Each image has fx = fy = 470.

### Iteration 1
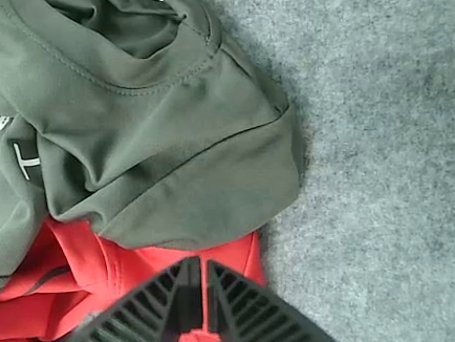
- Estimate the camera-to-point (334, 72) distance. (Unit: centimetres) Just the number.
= 25.7
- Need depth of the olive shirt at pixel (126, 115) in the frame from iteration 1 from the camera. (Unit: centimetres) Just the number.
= 22.9

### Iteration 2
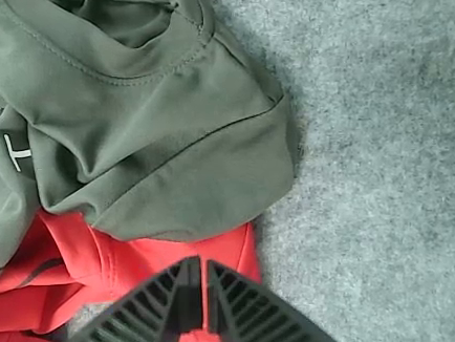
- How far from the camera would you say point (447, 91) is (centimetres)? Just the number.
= 24.5
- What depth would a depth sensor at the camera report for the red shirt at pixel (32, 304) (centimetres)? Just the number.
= 25.3

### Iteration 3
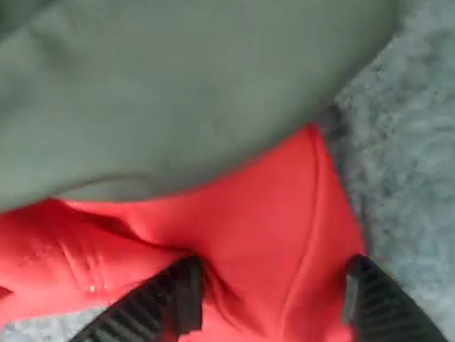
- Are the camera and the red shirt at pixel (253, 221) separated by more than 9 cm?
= yes

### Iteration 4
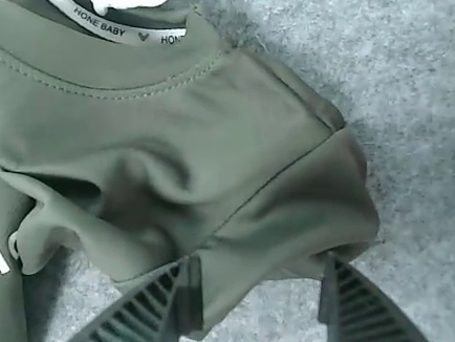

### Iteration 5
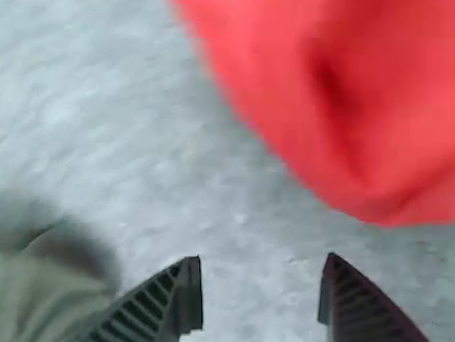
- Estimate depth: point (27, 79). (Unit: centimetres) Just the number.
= 25.8
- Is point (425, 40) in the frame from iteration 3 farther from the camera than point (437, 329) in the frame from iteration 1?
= no

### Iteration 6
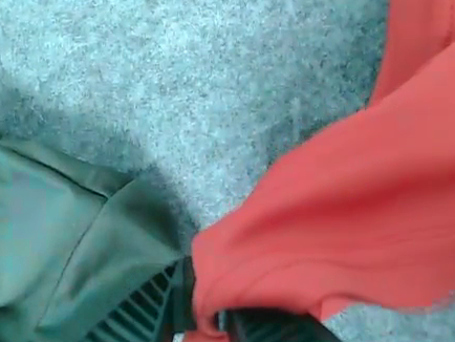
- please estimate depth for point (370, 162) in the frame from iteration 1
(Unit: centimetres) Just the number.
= 25.4
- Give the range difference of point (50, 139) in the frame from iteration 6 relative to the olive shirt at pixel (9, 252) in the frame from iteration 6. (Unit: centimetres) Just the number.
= 2.8
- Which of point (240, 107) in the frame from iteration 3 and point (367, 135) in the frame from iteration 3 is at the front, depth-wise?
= point (240, 107) in the frame from iteration 3
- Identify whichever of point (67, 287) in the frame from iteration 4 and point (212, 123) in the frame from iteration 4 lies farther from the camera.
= point (67, 287) in the frame from iteration 4
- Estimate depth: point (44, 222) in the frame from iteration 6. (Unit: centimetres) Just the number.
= 17.5
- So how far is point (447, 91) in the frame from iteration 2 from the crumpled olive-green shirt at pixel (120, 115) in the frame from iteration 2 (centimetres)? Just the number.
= 16.5
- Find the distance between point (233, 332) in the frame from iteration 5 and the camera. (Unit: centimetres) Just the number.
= 23.0
